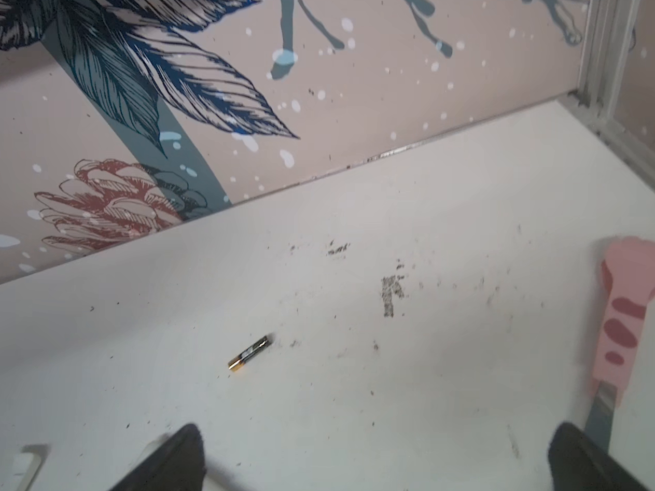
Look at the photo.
What's the distance from my viewpoint to the spot at (534, 237)? Use cm. Answer in JSON.
=> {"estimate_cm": 32.8}
What's the distance from my viewpoint to the spot at (501, 203)? Use cm. Answer in JSON.
=> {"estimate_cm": 36.9}
What's the distance from my viewpoint to the spot at (504, 98)? Use cm. Answer in JSON.
=> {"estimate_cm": 47.8}
What's the distance from my viewpoint to the spot at (555, 84)? Use cm. Answer in JSON.
=> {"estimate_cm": 46.2}
What's the distance from my viewpoint to the spot at (547, 219)? Use cm. Answer in JSON.
=> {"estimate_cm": 33.5}
What's the distance from my viewpoint to the spot at (324, 481)? Use cm. Answer in JSON.
=> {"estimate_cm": 27.1}
